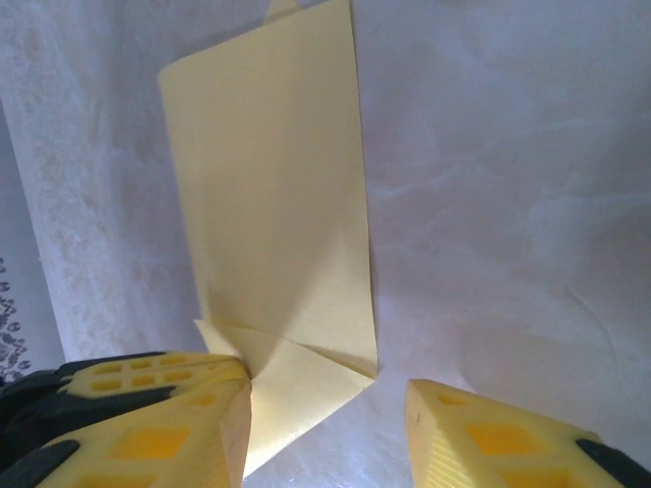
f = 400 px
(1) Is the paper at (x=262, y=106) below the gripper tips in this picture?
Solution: no
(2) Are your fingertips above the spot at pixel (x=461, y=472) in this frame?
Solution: yes
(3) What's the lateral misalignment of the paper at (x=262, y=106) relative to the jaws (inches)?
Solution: 0.8 to the left
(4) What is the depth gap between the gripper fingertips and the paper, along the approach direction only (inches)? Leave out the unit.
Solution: 2.7
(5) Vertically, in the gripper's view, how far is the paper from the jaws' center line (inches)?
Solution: 2.3 up
